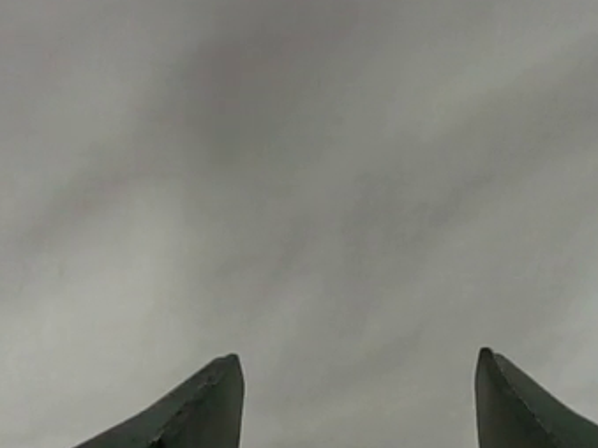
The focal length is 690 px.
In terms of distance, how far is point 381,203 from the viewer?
18.7 cm

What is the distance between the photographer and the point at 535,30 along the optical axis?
0.173 m

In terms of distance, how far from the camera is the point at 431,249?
193 mm

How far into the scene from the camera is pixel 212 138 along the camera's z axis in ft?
0.579

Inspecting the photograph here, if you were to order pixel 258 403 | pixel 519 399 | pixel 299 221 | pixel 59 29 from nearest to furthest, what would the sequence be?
pixel 519 399 < pixel 59 29 < pixel 299 221 < pixel 258 403

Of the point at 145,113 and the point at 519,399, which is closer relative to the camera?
the point at 519,399

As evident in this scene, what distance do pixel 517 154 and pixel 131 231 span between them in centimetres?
10.4

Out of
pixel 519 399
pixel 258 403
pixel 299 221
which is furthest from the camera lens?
pixel 258 403

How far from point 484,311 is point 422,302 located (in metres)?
0.020

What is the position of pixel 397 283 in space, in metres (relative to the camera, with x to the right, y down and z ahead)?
(0.028, 0.017, 0.197)

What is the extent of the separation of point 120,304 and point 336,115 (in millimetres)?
77

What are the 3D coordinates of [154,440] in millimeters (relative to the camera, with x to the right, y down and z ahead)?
(-20, 30, 95)

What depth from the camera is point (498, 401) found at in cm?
11.6

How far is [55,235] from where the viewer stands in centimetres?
18.3

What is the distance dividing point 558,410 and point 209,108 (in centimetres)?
11.0

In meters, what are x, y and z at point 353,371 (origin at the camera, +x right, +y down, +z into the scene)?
(0.017, 0.045, 0.207)

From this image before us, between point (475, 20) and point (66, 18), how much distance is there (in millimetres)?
95

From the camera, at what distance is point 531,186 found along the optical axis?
7.42 inches

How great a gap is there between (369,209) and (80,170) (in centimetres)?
7.4

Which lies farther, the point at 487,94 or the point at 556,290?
the point at 556,290

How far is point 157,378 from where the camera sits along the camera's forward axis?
202mm

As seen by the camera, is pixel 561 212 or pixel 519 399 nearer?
pixel 519 399

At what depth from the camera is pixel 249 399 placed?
20.8 centimetres
